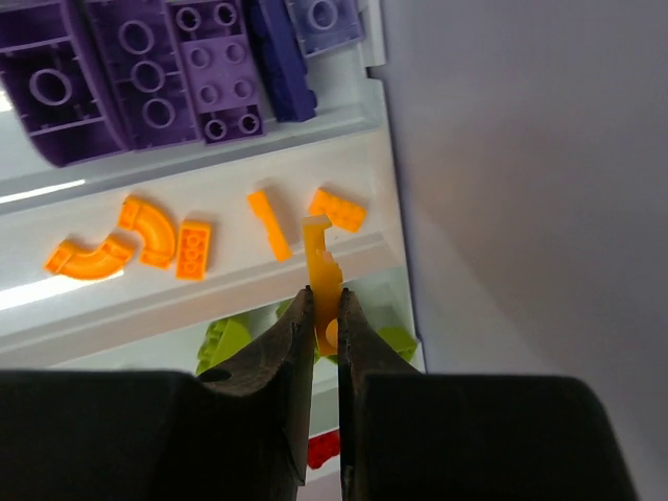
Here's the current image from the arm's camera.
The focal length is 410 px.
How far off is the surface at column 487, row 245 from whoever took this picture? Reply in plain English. That's 15.8 cm.
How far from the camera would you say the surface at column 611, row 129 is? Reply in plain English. Roughly 9.0 cm from the viewpoint.
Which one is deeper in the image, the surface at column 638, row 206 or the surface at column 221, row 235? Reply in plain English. I think the surface at column 221, row 235.
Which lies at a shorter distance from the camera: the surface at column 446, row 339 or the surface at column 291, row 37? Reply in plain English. That's the surface at column 291, row 37.
